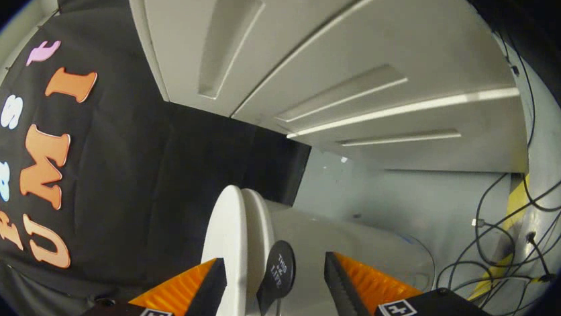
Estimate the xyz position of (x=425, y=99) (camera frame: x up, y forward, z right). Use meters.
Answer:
(0.072, 0.183, 0.154)

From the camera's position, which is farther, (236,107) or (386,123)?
(236,107)

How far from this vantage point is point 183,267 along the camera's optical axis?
42.11 inches

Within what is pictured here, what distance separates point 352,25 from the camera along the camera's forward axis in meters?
0.122

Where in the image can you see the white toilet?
(333,244)

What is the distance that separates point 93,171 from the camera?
74.6cm

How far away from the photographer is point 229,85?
11.73 inches

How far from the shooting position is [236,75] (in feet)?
0.868

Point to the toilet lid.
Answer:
[225,251]

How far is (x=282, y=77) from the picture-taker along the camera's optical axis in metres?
0.243

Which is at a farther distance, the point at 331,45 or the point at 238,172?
the point at 238,172

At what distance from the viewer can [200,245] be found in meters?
1.126

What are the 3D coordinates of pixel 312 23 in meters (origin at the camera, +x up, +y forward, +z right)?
(0.120, 0.135, 0.026)

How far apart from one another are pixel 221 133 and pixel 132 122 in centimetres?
48.5

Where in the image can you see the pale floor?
[413, 198]

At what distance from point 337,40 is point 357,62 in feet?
0.116

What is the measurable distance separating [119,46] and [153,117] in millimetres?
528

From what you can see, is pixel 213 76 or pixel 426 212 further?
pixel 426 212

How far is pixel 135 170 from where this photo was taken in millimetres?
887

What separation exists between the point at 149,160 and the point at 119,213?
1.208ft
